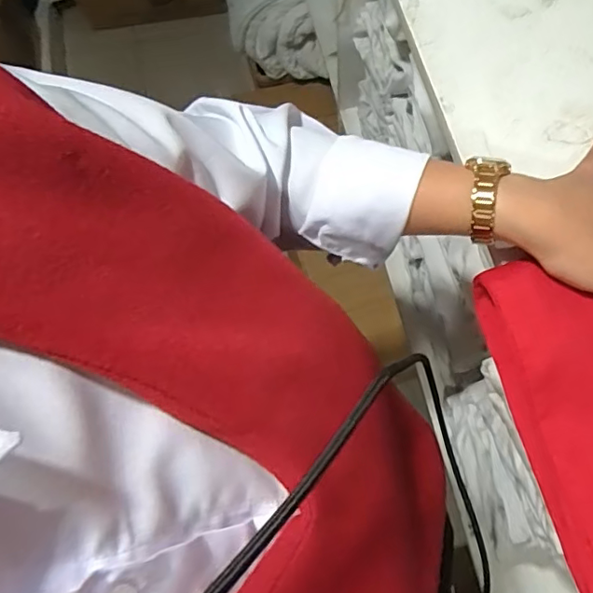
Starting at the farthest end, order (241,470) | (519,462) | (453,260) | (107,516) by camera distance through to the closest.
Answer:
(453,260)
(519,462)
(241,470)
(107,516)

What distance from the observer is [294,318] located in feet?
0.908

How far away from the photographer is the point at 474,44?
0.413 meters

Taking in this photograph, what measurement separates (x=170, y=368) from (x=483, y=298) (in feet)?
0.735

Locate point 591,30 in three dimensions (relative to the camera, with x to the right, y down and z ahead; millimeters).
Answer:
(251, -225, 402)

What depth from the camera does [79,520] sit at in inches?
7.49

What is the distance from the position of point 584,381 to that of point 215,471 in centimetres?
22.8

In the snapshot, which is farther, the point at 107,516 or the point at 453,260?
the point at 453,260

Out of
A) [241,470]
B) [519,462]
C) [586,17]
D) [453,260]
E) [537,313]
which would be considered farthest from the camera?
[453,260]

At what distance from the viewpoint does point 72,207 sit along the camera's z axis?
0.213m

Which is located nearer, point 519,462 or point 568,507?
point 568,507

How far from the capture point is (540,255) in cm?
32.8

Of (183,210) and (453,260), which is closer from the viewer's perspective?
(183,210)

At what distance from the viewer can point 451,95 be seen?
403 millimetres

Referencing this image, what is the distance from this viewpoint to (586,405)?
0.326 metres

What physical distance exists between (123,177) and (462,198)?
0.672 ft

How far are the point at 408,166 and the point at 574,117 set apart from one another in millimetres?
160

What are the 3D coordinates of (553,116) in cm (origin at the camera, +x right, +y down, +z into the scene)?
(20.4, -14.2, 39.1)

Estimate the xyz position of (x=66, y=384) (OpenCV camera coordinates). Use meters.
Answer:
(-0.073, 0.026, 0.202)

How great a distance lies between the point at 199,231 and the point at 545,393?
0.737 feet

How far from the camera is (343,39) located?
2.623 ft

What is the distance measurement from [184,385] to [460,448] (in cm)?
60.8

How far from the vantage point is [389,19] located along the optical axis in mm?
572
